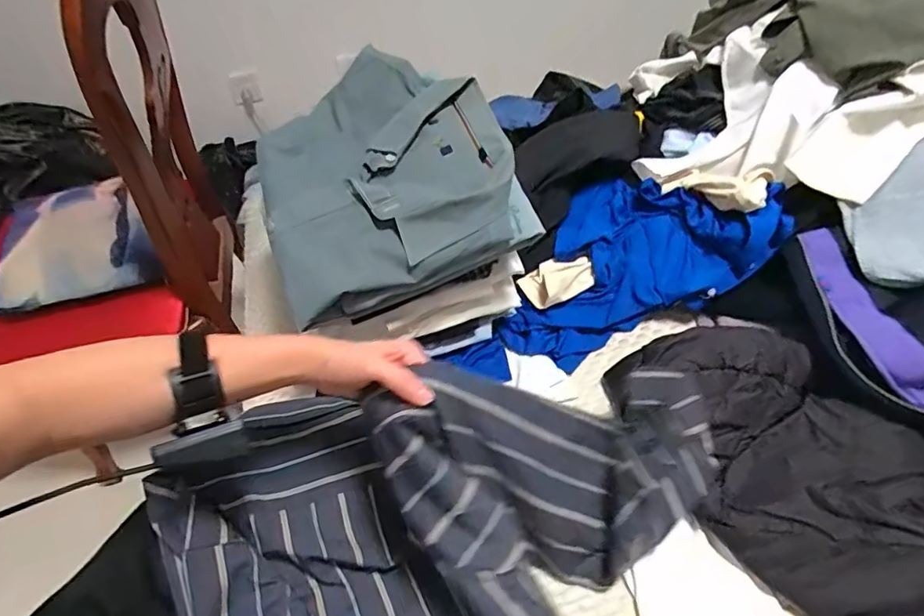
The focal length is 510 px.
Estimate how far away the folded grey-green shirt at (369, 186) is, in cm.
58.3
